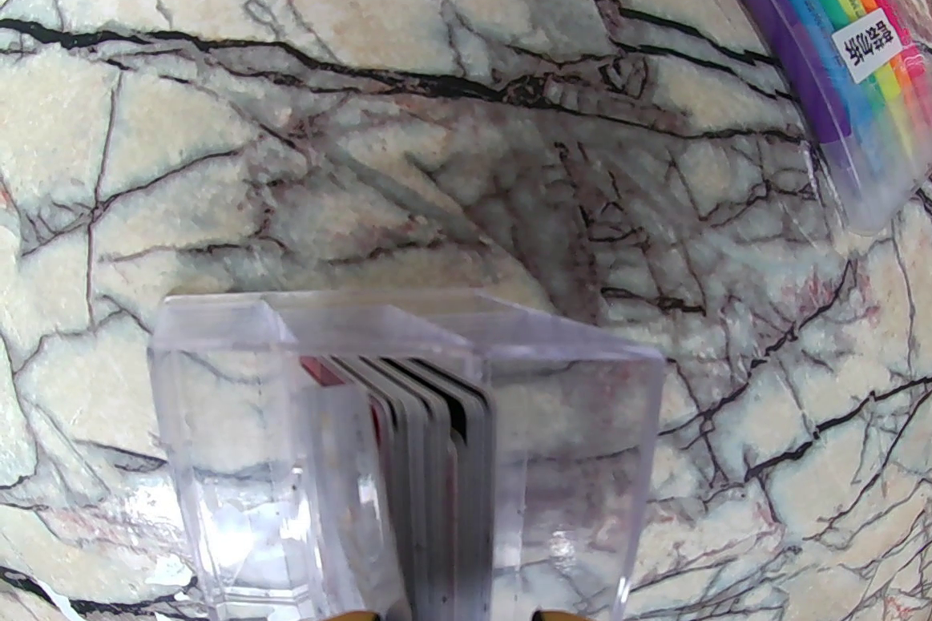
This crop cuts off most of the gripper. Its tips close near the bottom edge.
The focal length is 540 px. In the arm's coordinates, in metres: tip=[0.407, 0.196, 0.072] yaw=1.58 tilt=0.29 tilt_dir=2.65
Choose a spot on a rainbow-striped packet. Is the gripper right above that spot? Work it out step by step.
Rainbow-striped packet: pixel (849, 56)
Going straight down, the gripper lands at: (437, 439)
Gap right in the picture ≈ 0.148 m
Gap up in the picture ≈ 0.132 m
Picture right, in the arm's axes = (cos(yaw), sin(yaw)) = (cos(1.58), sin(1.58)) = (-0.009, 1.000)
Picture up, in the arm's axes = (-sin(yaw), cos(yaw)) = (-1.000, -0.009)
Move = gap right · picture right + gap up · picture up = 0.148 · (-0.009, 1.000) + 0.132 · (-1.000, -0.009) = (-0.133, 0.147) m
Target = tip + move = (0.407, 0.196) + (-0.133, 0.147) = (0.274, 0.343) m
Length of the move = √((-0.133)² + 0.147²) = 0.198 m
Lined up (within 0.02 m)? 0.198 ≥ 0.02, so no
